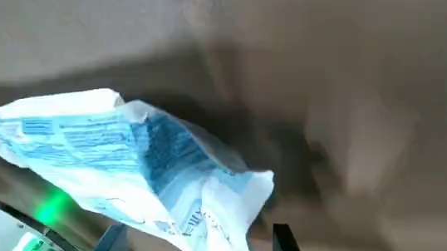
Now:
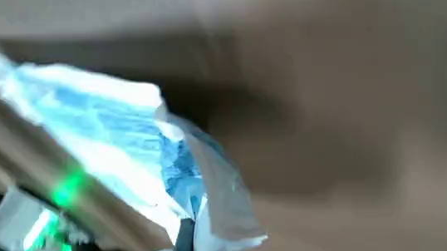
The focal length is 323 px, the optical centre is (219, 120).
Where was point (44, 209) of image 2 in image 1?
[26, 229]
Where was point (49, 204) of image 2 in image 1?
[31, 222]
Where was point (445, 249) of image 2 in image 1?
out of view
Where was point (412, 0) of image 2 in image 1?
out of view
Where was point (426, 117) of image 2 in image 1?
out of view
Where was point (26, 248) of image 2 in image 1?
out of view
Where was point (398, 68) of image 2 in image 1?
out of view
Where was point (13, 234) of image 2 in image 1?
out of view
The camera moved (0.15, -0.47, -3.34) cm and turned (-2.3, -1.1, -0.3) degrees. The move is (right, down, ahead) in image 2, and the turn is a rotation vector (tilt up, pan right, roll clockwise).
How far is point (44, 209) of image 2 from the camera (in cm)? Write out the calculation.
Match in image 1: (26, 229)
Lens distortion: small
Corrected for the turn = (26, 229) rotated by (2.3, 1.1, 0.3) degrees = (36, 213)
Shift in x = 36 - 44 = -8 px, too small to triangulate
Depth ~ 68.4 cm
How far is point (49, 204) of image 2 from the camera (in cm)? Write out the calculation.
Match in image 1: (31, 222)
Lens distortion: small
Corrected for the turn = (31, 222) rotated by (2.3, 1.1, 0.3) degrees = (41, 206)
Shift in x = 41 - 49 = -8 px, too small to triangulate
Depth ~ 67.8 cm
